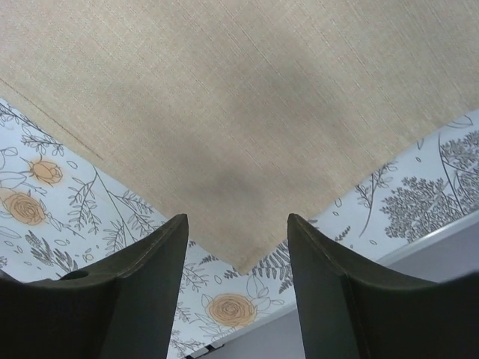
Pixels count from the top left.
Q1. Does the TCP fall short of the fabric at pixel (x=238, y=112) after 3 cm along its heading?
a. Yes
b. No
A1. a.

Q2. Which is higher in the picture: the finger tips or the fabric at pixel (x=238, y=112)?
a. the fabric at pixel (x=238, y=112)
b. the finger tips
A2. a.

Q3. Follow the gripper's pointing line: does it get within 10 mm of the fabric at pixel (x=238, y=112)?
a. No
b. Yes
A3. a.

